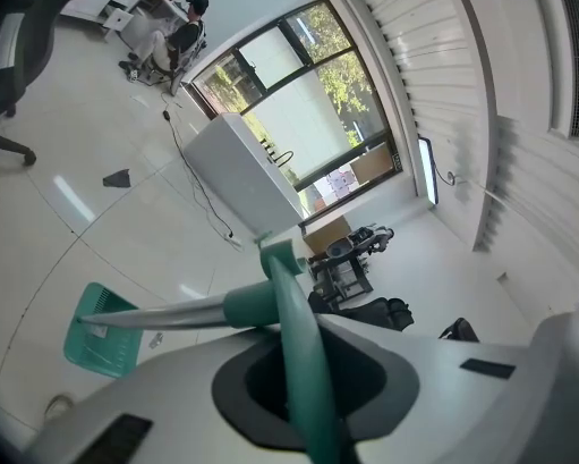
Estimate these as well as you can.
I need to know: is the surface at (314,264) over 3 m from the camera?
Answer:
Yes.
Need the farther of the surface at (201,269) and the surface at (321,121) from the camera.
Answer:
surface at (321,121)
Guess how far the surface at (423,188) is from the lens. I need it in metres. Digits only.
Answer:
5.00
